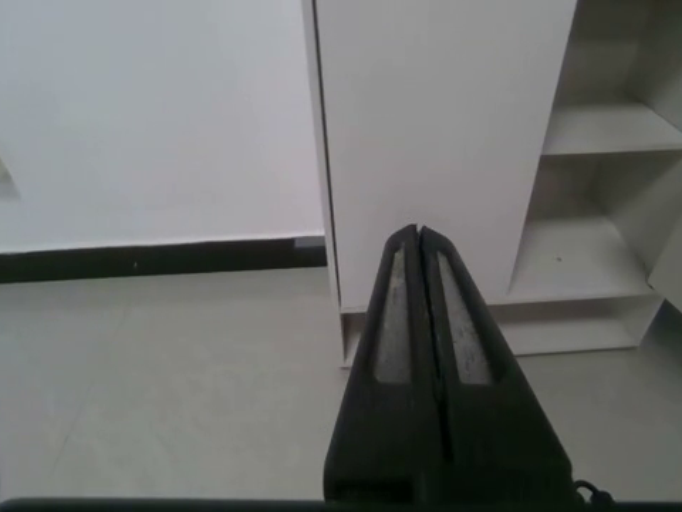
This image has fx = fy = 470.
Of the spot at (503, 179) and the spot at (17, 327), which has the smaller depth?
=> spot at (503, 179)
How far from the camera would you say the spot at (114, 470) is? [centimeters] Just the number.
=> 56.3
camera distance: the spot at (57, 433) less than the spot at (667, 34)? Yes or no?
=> no
